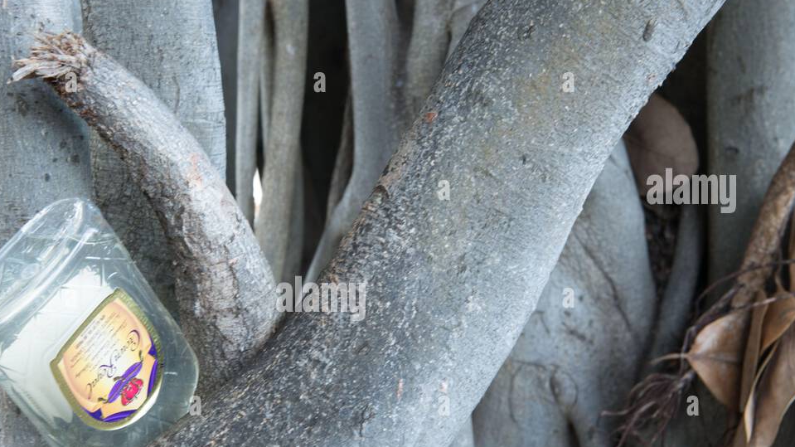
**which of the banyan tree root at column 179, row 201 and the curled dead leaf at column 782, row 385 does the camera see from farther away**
the curled dead leaf

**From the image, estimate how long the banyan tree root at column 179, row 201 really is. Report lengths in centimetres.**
15.9 cm

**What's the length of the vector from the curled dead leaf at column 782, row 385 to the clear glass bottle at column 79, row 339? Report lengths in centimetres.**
40.1 cm

